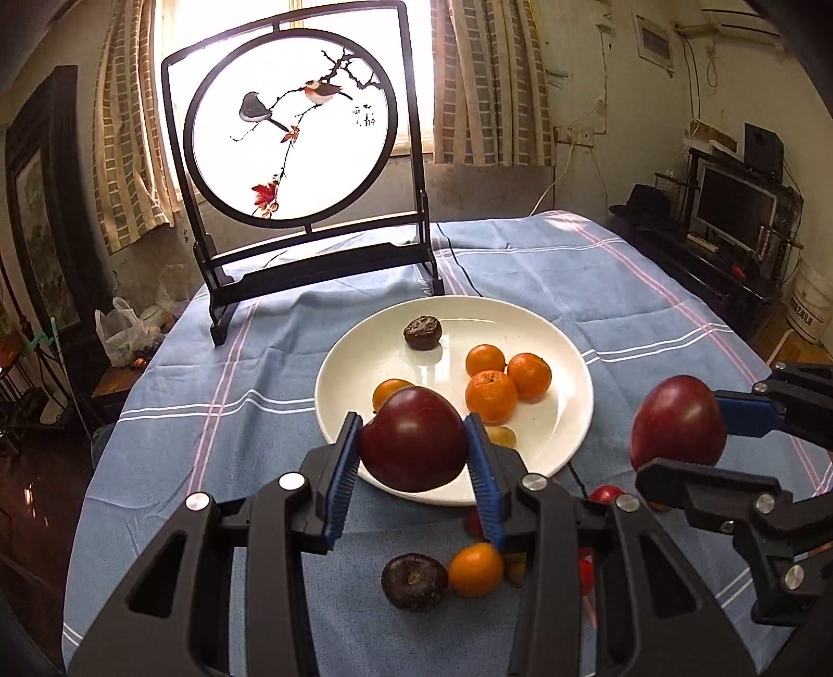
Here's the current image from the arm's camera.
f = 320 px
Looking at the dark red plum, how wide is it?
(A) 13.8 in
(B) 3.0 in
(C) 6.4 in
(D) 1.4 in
D
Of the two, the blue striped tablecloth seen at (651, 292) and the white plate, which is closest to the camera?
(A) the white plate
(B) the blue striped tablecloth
A
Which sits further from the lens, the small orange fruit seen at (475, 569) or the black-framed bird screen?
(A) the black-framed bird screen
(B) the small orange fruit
A
